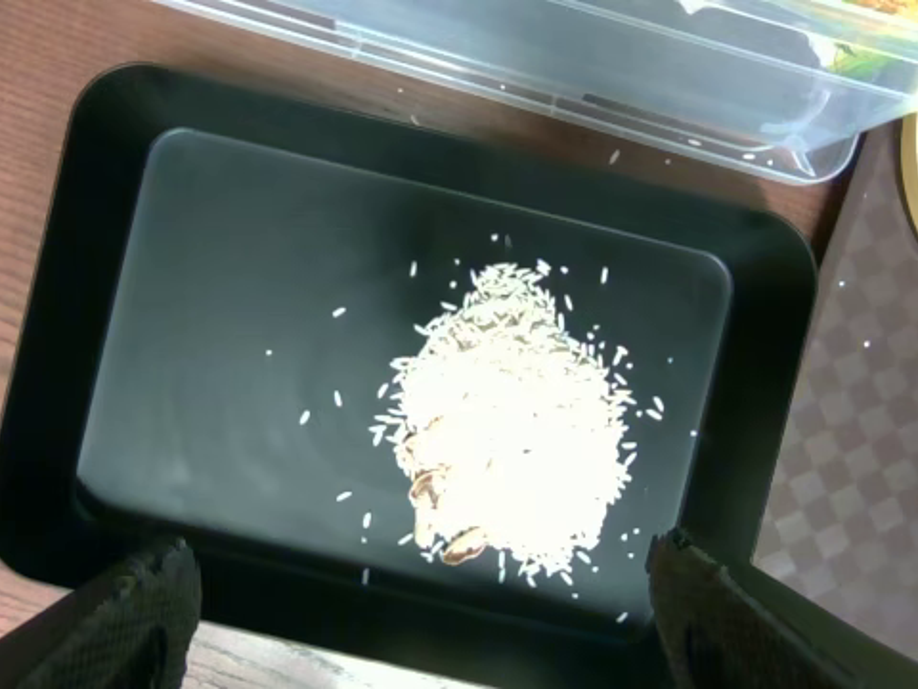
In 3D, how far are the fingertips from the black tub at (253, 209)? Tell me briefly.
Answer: Close to 193 millimeters.
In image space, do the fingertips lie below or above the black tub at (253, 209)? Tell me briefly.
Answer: The fingertips appear below the black tub at (253, 209) in the photo.
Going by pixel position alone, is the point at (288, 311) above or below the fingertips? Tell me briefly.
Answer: The point at (288, 311) appears above the fingertips in the photo.
